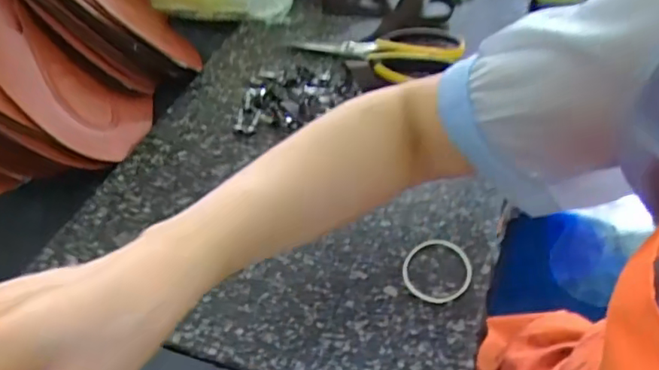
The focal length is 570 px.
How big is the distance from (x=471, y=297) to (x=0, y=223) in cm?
40.8

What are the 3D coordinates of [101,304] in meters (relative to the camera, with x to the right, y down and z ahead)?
(-0.097, 0.051, 0.243)

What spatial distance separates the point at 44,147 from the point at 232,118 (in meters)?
0.177

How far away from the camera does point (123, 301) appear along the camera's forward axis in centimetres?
24.9

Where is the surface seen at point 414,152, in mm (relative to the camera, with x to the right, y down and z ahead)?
(56, -22, 376)

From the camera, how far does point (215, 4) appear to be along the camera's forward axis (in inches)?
29.50

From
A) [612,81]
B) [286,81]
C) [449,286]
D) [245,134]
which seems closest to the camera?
[612,81]

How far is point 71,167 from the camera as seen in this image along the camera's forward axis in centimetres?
51.8

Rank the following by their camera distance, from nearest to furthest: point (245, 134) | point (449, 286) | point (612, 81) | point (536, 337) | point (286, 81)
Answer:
point (612, 81)
point (449, 286)
point (536, 337)
point (245, 134)
point (286, 81)

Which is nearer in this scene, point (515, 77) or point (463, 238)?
point (515, 77)

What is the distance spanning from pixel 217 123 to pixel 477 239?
0.924 ft

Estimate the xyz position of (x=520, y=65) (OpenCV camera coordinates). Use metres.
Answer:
(0.104, -0.065, 0.310)

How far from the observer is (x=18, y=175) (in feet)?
1.701

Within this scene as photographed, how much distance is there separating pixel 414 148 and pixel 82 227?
0.952ft

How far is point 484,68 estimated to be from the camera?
1.076 feet

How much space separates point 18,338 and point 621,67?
28.3cm

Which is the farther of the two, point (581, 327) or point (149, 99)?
point (149, 99)

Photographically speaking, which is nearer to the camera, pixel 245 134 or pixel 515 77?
pixel 515 77

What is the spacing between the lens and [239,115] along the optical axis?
0.586m

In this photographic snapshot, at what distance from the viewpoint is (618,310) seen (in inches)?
9.85

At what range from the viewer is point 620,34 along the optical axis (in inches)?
10.21

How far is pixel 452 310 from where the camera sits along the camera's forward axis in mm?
428

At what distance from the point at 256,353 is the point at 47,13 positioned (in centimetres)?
38.7
